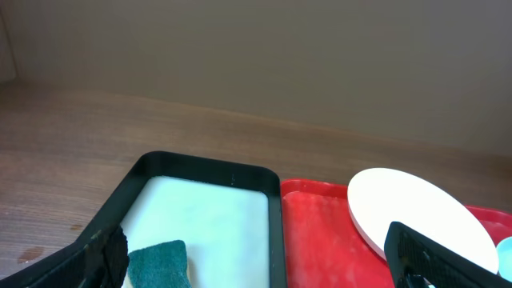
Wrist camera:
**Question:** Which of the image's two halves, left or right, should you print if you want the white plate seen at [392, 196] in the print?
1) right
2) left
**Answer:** 1) right

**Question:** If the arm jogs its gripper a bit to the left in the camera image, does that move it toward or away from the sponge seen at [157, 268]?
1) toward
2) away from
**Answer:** 1) toward

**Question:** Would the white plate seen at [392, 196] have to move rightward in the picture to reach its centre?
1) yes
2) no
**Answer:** 2) no

